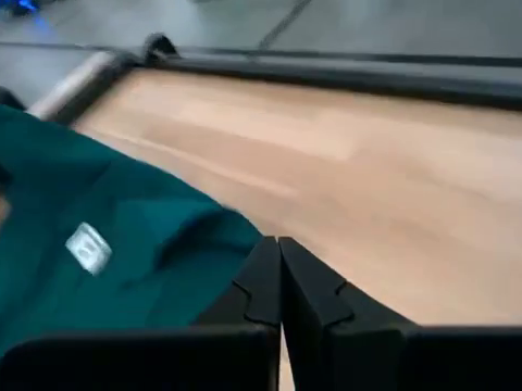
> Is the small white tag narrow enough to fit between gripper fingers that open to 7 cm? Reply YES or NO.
YES
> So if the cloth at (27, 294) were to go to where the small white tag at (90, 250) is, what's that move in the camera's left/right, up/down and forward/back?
right: 6.9 cm, up: 4.9 cm, forward: 0.5 cm
